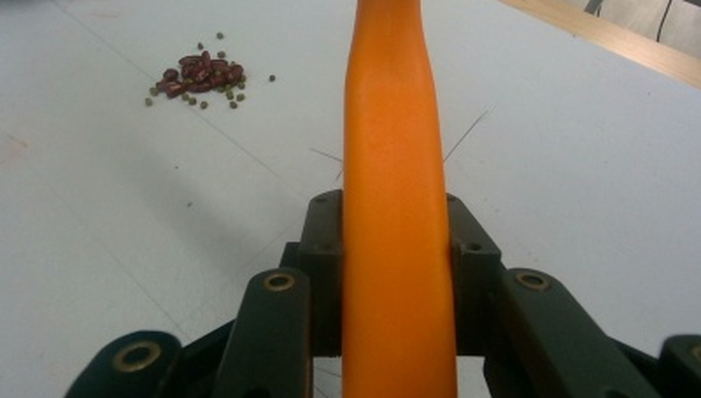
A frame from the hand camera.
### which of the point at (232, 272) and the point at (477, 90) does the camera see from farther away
the point at (477, 90)

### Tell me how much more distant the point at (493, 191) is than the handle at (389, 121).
about 14.5 cm

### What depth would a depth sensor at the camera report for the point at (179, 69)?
about 27.3 cm

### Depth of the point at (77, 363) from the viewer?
about 16.2 cm

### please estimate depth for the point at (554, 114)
about 28.3 cm

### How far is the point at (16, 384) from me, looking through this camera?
about 15.6 cm

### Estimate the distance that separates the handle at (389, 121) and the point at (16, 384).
about 18.7 cm

